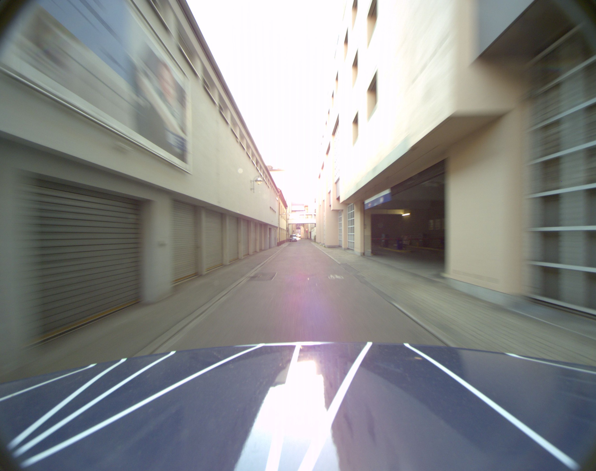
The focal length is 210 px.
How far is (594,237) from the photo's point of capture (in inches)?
118

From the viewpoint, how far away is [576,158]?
3090 millimetres

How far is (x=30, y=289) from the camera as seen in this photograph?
9.15ft

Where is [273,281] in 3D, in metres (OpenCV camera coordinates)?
(-0.93, 1.61, 7.66)

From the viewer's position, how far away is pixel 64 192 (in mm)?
2949

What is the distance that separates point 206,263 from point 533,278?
373 inches

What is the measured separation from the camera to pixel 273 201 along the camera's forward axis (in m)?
25.3

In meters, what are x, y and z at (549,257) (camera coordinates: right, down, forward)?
(4.26, 0.33, 3.57)

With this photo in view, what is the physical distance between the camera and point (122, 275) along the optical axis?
4.36 m

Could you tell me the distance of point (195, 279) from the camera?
774 centimetres

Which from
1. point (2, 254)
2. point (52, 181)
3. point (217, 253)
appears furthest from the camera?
point (217, 253)

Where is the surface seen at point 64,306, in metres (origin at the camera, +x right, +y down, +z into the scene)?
(-3.61, 1.06, 3.22)

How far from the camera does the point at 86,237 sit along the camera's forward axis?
141 inches

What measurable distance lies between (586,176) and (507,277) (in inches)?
72.1

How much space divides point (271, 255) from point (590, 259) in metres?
15.1

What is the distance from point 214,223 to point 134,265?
5.30 metres

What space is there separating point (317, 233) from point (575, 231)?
32.3m

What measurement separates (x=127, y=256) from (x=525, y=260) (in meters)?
7.79

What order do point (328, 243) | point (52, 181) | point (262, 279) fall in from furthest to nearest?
point (328, 243) → point (262, 279) → point (52, 181)

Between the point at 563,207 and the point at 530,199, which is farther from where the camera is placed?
the point at 530,199

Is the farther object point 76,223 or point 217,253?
point 217,253

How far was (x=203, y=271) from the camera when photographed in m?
8.08
